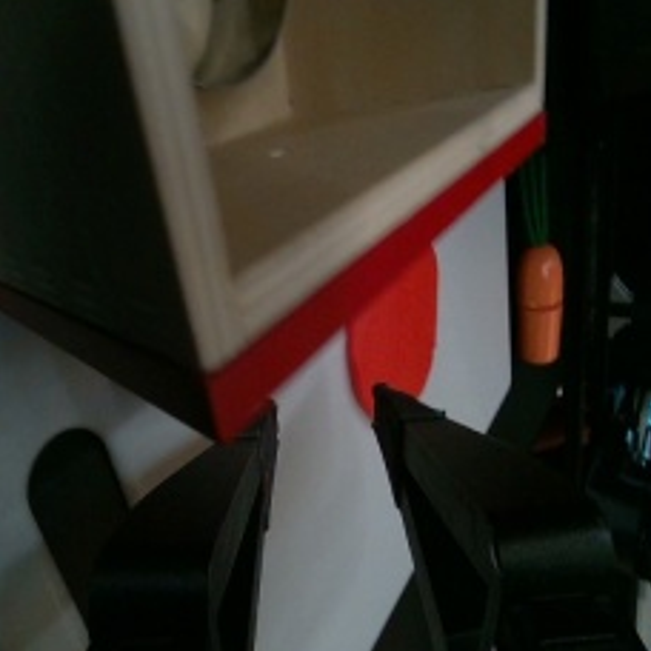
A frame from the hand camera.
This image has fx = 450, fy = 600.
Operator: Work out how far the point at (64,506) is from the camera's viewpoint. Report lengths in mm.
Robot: 109 mm
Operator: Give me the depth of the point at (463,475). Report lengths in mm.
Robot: 88 mm
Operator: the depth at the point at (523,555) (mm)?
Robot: 71 mm
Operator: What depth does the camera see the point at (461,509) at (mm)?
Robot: 84 mm
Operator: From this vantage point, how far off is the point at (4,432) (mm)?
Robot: 99 mm
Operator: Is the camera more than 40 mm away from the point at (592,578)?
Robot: Yes
